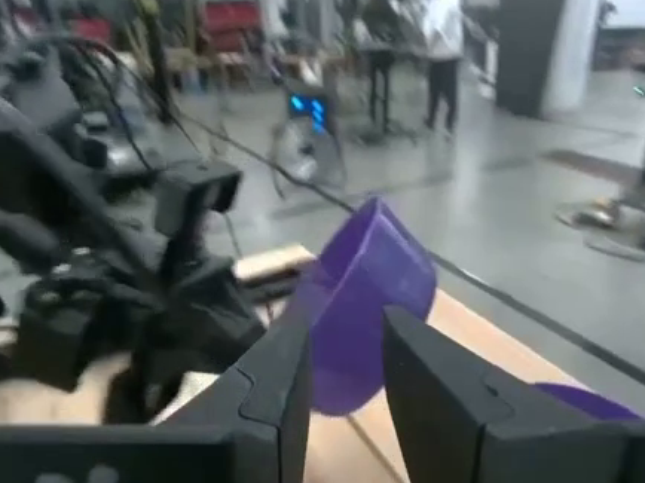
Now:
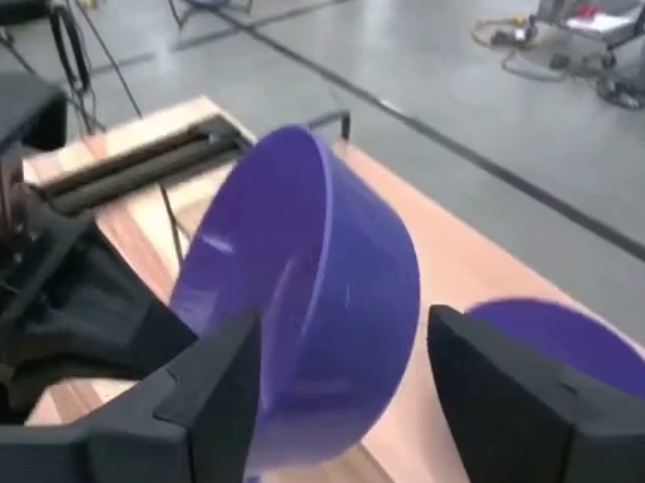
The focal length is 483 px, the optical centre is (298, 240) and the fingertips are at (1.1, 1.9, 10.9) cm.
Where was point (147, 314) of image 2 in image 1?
[252, 327]
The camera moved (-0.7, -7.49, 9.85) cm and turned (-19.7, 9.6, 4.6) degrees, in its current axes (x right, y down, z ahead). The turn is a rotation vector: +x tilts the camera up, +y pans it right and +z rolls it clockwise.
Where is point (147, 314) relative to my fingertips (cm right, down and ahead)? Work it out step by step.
Same point in image 1: (252, 327)
Lens distortion: small
Corrected for the turn = (252, 327) rotated by (19.7, -9.6, -4.6) degrees = (168, 166)
Disparity in y = 166 - 314 = -148 px
Pixels from centre = 166 - 240 = -74 px
Depth = (focal length × move down - pixels from centre × move ahead) / disparity = (483 × (-7.49) - (-74) × 9.85) / (-148) = (-3617.67 - (-728.9)) / (-148) = -2888.77 / (-148) = 19.5 cm
Right of the camera = (x - centre x) × depth / focal length = (147 - 298) × 19.5 / 483 = -6.1 cm
Down from the camera = (y - centre y) × depth / focal length = (314 - 240) × 19.5 / 483 = 3.0 cm
From the fingertips = (right, down, depth) - fingertips = (-6.1, 3.0, 19.5) - (1.1, 1.9, 10.9) = (-7.2, 1.1, 8.6) cm
Between the fingers? no
